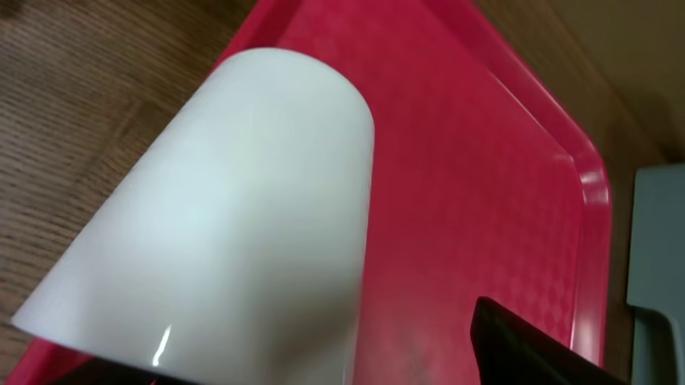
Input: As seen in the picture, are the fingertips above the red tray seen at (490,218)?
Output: no
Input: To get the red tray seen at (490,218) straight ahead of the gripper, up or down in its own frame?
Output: down
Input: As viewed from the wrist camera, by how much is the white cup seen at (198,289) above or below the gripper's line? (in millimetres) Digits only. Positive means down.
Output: -20
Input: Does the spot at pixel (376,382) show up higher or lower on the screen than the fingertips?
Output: lower
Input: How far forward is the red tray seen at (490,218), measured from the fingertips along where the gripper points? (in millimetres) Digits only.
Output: 118
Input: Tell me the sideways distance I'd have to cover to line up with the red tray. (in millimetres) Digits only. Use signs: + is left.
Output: -93
